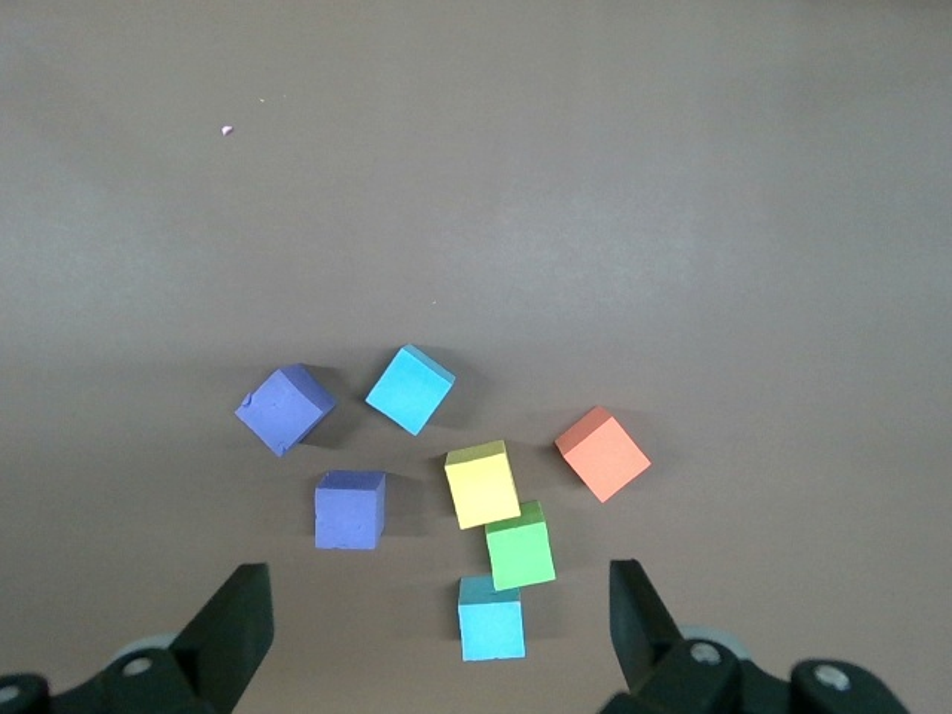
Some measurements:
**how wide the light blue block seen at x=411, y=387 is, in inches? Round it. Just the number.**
2

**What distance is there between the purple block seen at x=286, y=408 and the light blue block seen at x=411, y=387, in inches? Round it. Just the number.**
5

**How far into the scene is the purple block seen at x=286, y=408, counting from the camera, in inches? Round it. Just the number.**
21

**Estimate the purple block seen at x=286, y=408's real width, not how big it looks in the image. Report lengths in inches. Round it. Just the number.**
3

